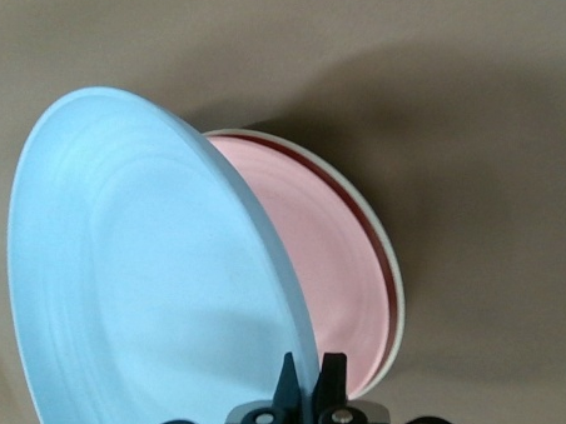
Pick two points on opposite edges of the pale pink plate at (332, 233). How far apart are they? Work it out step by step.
Real size ≈ 14.9 cm
Edge pixels: (270, 135), (390, 364)
Size in pixels = √((390 - 270)² + (364 - 135)²) = 259 px
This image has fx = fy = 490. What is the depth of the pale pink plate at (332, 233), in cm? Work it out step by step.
Depth = focal length × real size / size in pixels = 490 × 14.9 / 259 = 28.2 cm
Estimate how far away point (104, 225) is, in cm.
21.7
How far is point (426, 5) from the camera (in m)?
0.241
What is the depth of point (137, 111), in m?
0.167
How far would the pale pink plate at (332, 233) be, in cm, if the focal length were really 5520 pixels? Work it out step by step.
Depth = focal length × real size / size in pixels = 5520 × 14.9 / 259 = 317.6 cm
